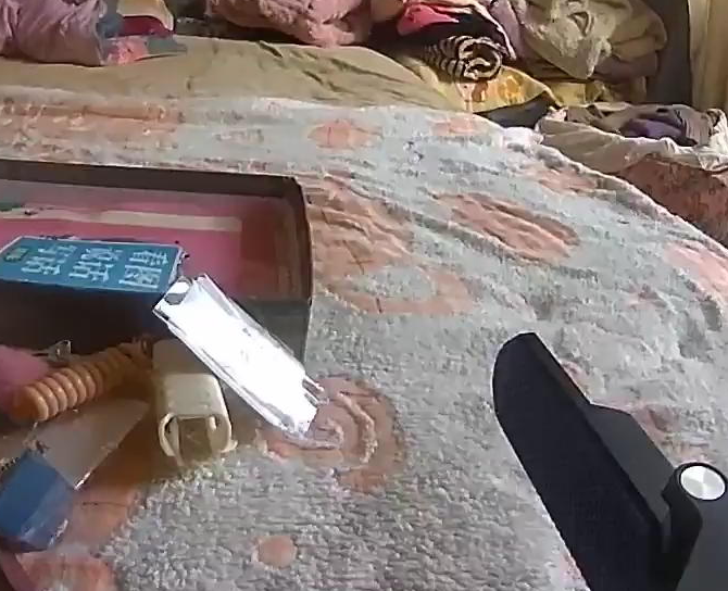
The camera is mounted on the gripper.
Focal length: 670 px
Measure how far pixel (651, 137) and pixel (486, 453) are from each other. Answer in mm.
1331
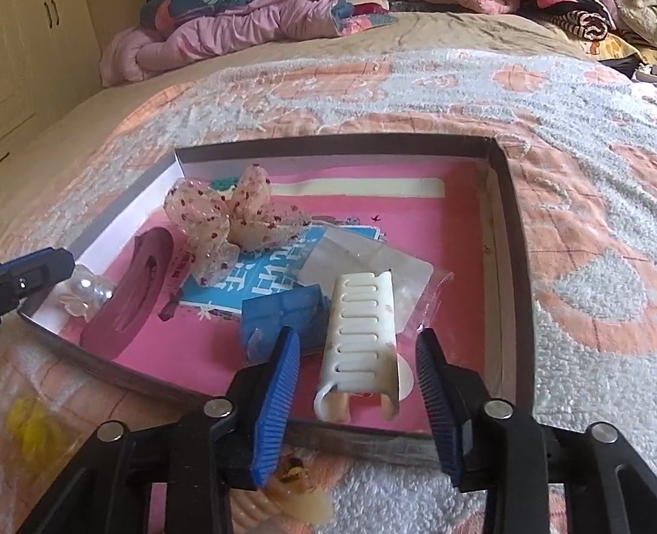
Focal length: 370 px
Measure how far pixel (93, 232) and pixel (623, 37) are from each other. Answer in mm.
1714
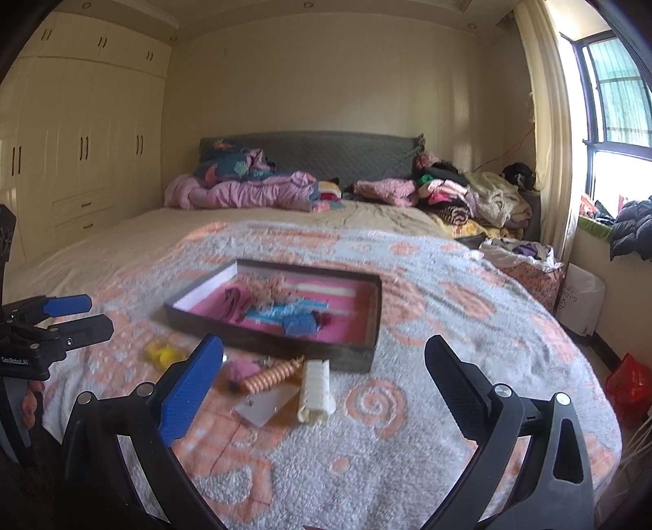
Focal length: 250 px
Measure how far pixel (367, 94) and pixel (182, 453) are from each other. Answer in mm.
2607
